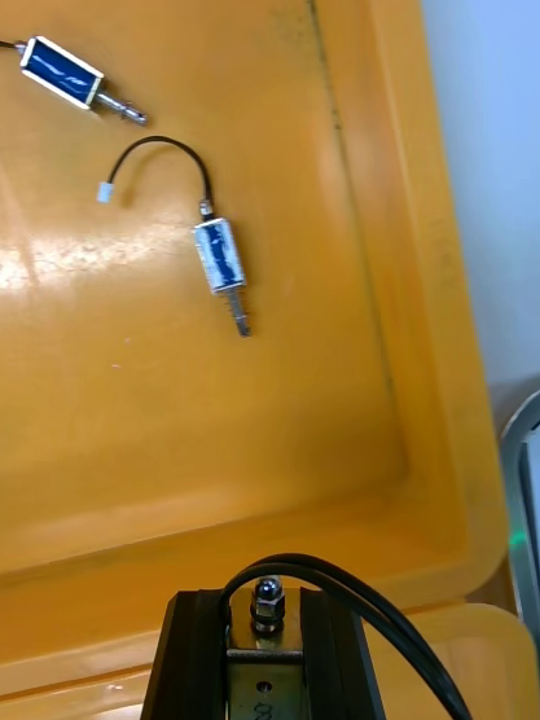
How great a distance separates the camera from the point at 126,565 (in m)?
0.250

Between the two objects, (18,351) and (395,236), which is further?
(18,351)

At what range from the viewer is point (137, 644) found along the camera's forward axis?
0.201m

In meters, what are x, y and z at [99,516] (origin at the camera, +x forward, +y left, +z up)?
(0.260, 0.088, -0.081)

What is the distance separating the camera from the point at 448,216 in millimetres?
172

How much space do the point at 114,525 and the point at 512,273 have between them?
233mm

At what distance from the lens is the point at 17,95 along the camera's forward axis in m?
0.222

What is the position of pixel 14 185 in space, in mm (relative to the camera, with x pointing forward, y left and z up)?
(229, 116, 79)

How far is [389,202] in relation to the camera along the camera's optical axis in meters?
0.192

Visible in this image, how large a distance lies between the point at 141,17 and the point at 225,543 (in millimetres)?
241

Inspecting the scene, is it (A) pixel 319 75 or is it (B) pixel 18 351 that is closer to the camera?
(A) pixel 319 75

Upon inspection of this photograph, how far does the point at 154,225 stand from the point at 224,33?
0.287ft

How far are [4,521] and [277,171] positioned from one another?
22.2 centimetres

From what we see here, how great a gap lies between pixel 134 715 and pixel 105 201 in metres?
0.277

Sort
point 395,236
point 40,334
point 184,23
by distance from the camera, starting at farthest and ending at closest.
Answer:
point 40,334 > point 184,23 > point 395,236

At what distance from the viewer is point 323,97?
225 millimetres

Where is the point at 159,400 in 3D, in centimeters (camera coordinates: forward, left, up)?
(24.9, 5.4, -2.0)

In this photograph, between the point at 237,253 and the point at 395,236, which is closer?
the point at 395,236

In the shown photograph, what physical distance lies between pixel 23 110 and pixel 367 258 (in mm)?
167

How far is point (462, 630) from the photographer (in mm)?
201

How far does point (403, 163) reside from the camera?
0.554ft

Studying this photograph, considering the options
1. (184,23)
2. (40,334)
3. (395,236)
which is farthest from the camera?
(40,334)

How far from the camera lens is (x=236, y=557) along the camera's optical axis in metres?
0.235
